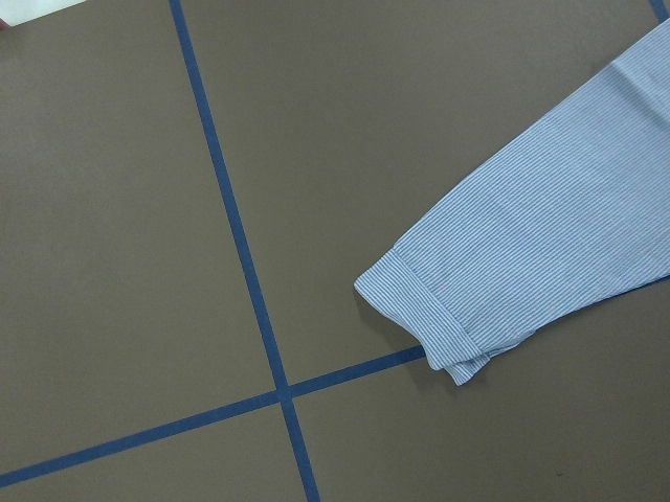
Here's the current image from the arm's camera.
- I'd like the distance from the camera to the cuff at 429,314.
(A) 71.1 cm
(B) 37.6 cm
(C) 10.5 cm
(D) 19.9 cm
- B
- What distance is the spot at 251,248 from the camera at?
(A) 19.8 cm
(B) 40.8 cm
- B
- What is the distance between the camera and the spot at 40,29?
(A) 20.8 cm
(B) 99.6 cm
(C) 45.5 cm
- C
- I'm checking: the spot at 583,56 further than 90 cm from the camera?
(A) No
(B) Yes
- A
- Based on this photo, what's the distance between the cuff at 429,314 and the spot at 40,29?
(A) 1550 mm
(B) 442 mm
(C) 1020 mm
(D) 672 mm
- B
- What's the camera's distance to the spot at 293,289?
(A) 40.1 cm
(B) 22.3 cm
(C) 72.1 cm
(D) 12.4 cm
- A
